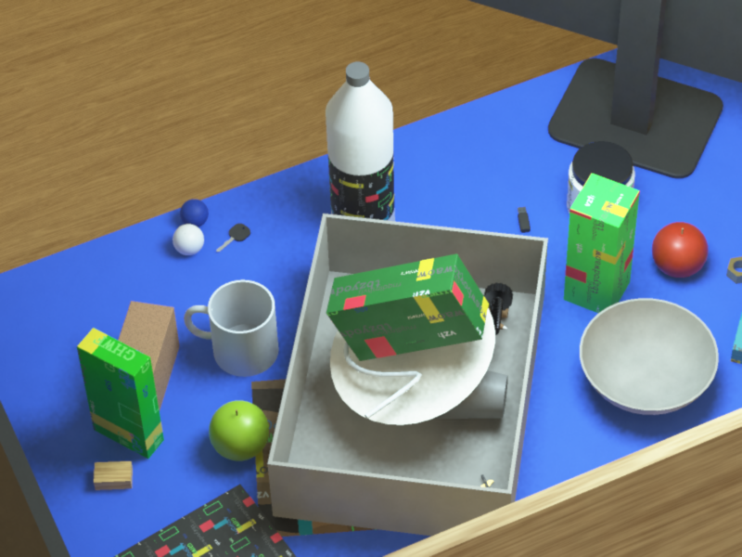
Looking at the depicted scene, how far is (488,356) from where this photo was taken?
2.94 m

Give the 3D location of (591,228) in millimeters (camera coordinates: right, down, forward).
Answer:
(284, -64, 2998)

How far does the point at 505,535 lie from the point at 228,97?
88.89 inches

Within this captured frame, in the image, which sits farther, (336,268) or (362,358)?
(336,268)

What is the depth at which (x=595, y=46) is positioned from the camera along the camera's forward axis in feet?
14.92

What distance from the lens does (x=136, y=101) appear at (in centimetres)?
448.5

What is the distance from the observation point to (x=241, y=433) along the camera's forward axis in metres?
2.94

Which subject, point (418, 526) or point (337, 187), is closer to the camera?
point (418, 526)

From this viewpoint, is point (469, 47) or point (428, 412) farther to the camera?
point (469, 47)

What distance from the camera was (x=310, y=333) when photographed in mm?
3059

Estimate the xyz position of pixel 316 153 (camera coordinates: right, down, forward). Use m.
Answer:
(-0.102, -0.236, 4.394)

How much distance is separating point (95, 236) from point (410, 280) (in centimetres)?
150.2

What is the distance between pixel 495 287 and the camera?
305.4 centimetres

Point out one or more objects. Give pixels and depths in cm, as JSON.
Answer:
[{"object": "bottle", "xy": [361, 148], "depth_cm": 304.1}]

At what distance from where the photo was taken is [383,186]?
3118mm

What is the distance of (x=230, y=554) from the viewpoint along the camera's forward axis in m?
2.89

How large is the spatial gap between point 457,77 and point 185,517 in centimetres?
176.7

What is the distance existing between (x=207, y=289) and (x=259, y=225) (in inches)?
5.12
